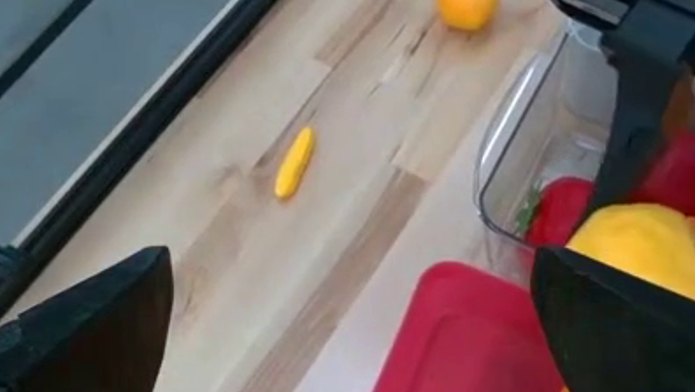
Operator: Which is the closer of the two, the point at (613,21) or the point at (392,239)?
Robot: The point at (613,21).
Operator: Given 20 cm, is the point at (620,292) nearer the camera than that? Yes or no?
Robot: Yes.
Operator: I'd like the distance from the camera to the point at (322,275). (in cm)
Robot: 41.4 cm.
Operator: How far away does the point at (508,385) sit from the point where this was shot, in cm?
Robot: 36.6 cm.
Operator: What is the depth value of the point at (392,315), in cm?
Robot: 39.5 cm.
Operator: What's the distance between the point at (281,174) and the point at (392,315), in cm?
Robot: 13.6 cm.
Operator: How far do you reckon the point at (322,275) is from the point at (392,239), in cm?
Robot: 5.7 cm.
